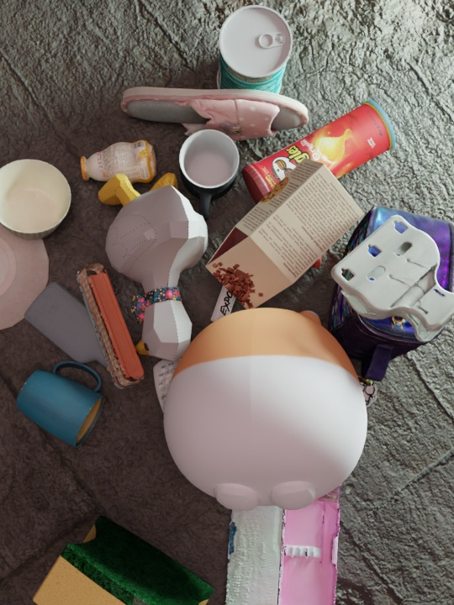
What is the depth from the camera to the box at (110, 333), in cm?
108.8
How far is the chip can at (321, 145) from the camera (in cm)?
113.0
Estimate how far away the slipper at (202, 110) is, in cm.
112.0
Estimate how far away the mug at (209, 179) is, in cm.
111.8
